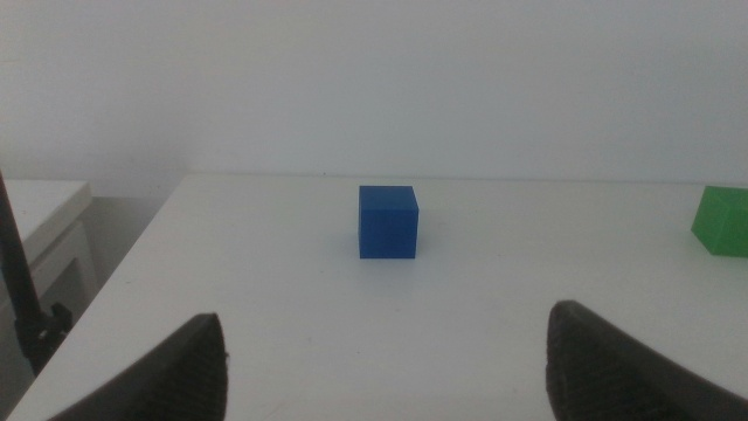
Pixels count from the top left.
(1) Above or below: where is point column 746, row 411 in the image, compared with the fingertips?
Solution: Below.
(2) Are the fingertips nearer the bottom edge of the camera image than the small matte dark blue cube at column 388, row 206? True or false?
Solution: True.
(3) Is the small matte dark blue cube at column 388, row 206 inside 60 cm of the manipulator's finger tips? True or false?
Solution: True.
